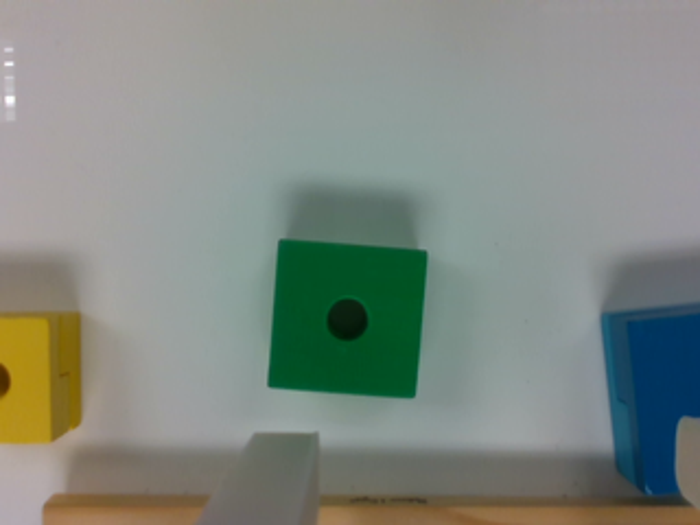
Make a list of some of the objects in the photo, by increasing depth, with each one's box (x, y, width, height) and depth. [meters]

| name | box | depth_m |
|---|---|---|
| yellow block | [0, 313, 81, 131] | 0.267 |
| blue block | [602, 304, 98, 190] | 0.267 |
| green cube block | [269, 241, 158, 157] | 0.286 |

